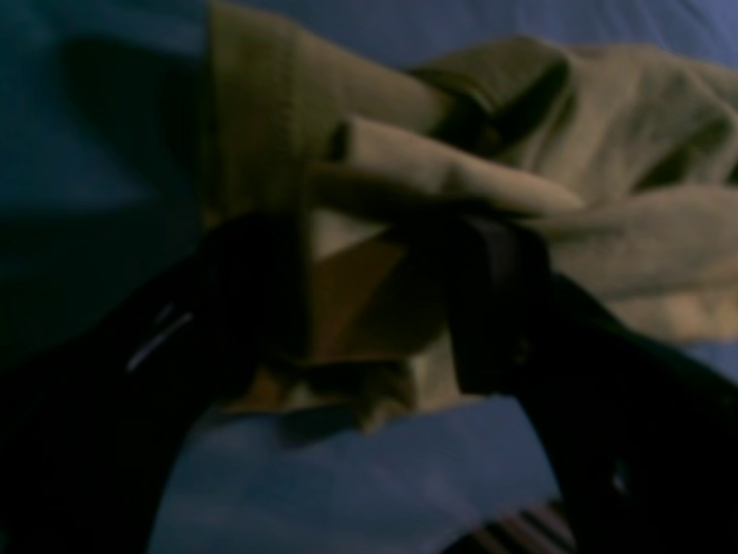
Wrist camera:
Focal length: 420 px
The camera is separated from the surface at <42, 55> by 9.0 cm.
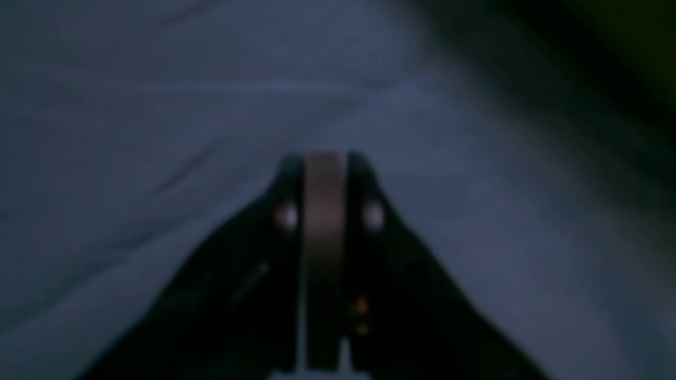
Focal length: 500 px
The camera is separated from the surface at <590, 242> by 14.4 cm.
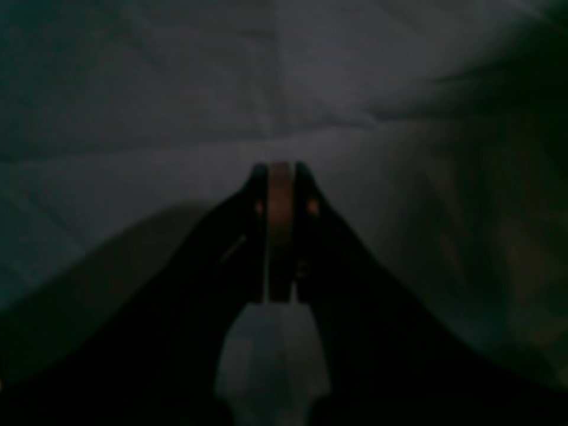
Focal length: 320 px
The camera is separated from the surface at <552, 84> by 12.6 cm.
